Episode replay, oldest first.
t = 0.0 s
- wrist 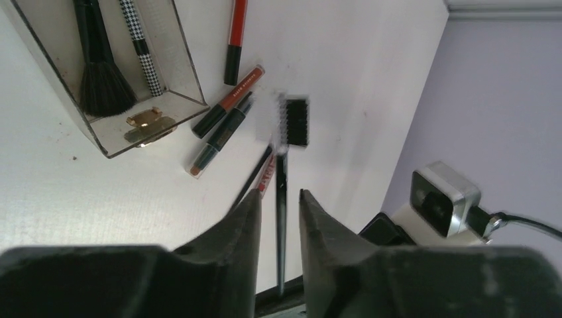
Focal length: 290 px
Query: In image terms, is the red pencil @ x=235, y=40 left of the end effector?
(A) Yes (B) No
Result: A
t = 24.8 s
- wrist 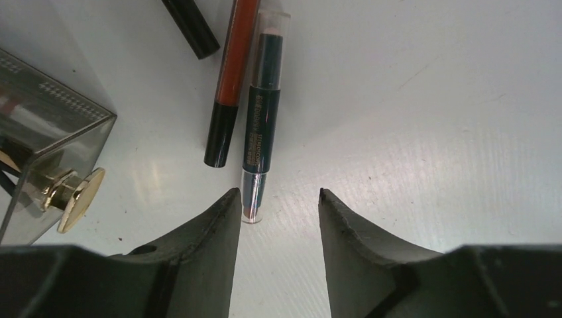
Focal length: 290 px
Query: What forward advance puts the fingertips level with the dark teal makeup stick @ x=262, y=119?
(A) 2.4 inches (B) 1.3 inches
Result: B
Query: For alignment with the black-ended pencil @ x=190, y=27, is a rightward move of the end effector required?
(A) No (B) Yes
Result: A
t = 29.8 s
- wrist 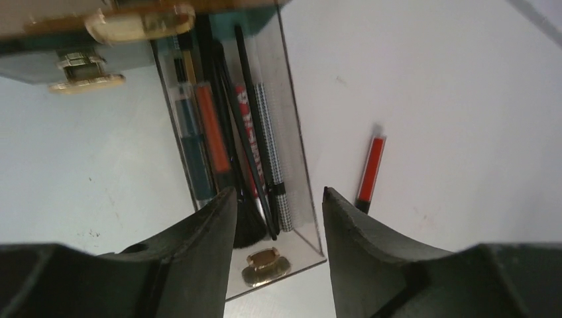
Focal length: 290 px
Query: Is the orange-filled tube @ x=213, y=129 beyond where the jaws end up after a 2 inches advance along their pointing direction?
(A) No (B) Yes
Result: B
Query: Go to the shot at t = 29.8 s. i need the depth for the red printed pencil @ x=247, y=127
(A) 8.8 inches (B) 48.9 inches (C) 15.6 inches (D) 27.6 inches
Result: A
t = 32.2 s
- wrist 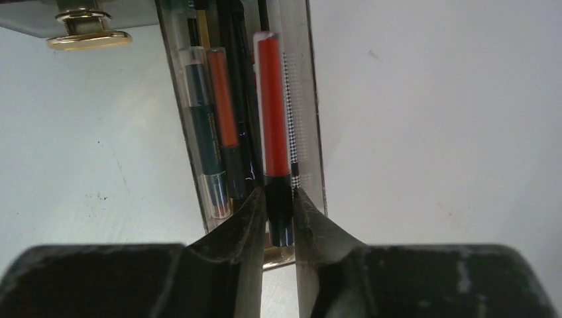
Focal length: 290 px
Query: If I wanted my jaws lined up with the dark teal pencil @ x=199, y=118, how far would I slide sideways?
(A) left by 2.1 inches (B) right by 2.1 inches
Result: A
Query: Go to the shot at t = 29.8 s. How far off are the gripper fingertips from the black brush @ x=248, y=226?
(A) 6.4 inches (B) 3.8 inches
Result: B
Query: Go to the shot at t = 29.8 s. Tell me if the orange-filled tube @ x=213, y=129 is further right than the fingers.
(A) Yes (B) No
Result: B
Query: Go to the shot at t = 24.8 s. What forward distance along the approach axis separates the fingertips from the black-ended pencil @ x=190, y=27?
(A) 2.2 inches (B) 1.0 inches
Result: A
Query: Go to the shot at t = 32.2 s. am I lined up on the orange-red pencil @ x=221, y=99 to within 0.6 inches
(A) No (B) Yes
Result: A
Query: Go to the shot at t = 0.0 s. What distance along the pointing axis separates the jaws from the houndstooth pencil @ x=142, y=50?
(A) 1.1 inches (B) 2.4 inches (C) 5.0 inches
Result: C
